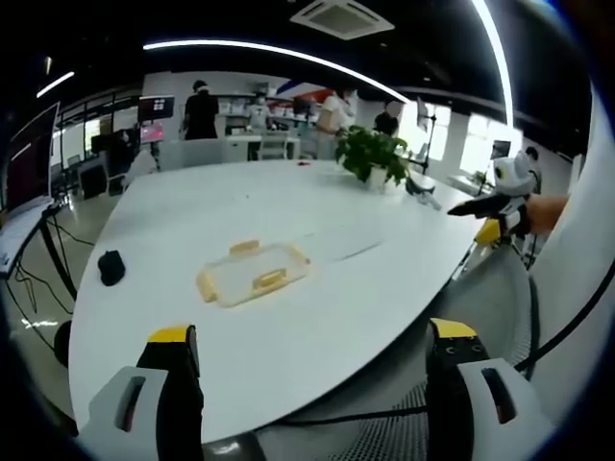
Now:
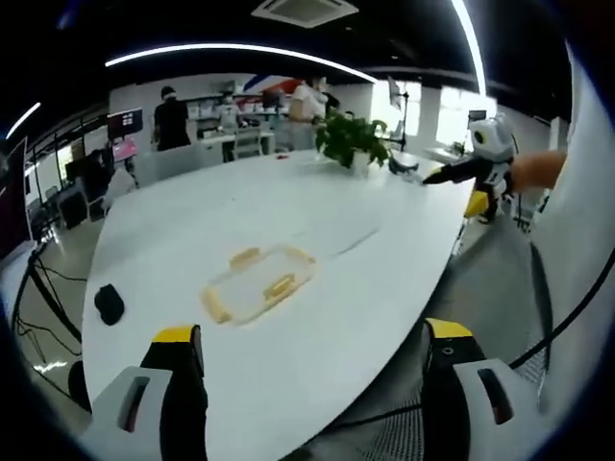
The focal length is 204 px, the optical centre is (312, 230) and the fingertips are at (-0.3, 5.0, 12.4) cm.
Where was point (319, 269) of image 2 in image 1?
[314, 270]
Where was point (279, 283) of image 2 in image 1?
[269, 275]
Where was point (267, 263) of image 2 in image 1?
[265, 257]
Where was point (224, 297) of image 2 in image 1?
[216, 279]
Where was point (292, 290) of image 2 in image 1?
[283, 284]
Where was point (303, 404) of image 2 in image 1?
[276, 388]
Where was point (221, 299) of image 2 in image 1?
[213, 281]
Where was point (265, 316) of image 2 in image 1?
[252, 303]
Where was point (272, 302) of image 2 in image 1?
[260, 291]
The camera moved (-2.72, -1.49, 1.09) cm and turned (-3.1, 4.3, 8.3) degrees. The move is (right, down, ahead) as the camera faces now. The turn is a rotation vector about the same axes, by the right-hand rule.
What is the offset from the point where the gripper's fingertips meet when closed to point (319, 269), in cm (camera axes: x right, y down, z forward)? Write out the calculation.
Match in image 1: (314, 270)
Lens distortion: small
Corrected for the turn = (314, 270) rotated by (3.1, -4.3, -8.3) degrees = (304, 259)
Shift in x = 304 - 319 = -15 px
Pixels from centre = 304 - 312 = -8 px
Depth = (focal length * move right - pixels from centre * move ahead) / shift = (204 * (-2.72) - (-8) * 1.09) / (-15) = (-554.88 - (-8.72)) / (-15) = -546.16 / (-15) = 36.4 cm
Right of the camera = (x - centre x) * depth / focal length = (319 - 312) * 36.4 / 204 = 1.2 cm
Down from the camera = (y - centre y) * depth / focal length = (269 - 230) * 36.4 / 204 = 7.0 cm
Offset = (right, down, depth) - fingertips = (1.2, 7.0, 36.4) - (-0.3, 5.0, 12.4) = (1.5, 2.0, 24.0) cm
Between the fingers? no
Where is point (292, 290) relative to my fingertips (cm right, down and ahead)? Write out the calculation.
Match in image 1: (283, 284)
Lens distortion: small
Corrected for the turn = (283, 284) rotated by (3.1, -4.3, -8.3) degrees = (275, 278)
Shift in x = 275 - 292 = -17 px
Pixels from centre = 275 - 312 = -37 px
Depth = (focal length * move right - pixels from centre * move ahead) / shift = (204 * (-2.72) - (-37) * 1.09) / (-17) = (-554.88 - (-40.33)) / (-17) = -514.55 / (-17) = 30.3 cm
Right of the camera ≈ -3.0 cm
Down from the camera ≈ 9.1 cm
Offset = (right, down, depth) - fingertips = (-3.0, 9.1, 30.3) - (-0.3, 5.0, 12.4) = (-2.7, 4.1, 17.9) cm
Between the fingers? no
